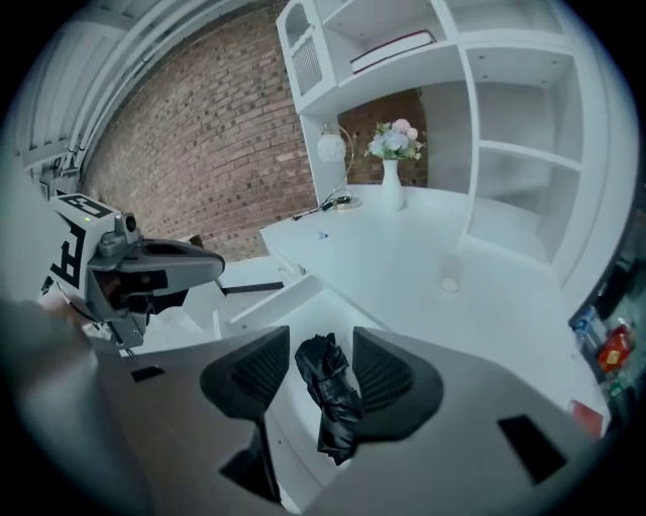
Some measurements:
Input: The point at [359, 260] and the point at [421, 164]: which is further from the camera? Answer in a sentence.
Output: The point at [421, 164] is deeper.
Input: Ranking the point at [445, 162] and the point at [408, 372] by distance from the camera, which comes out farther? Answer in a sentence.
Output: The point at [445, 162] is the more distant one.
Input: The point at [415, 289] or the point at [363, 220]: which one is farther away from the camera? Tell me briefly.
Output: Farther: the point at [363, 220]
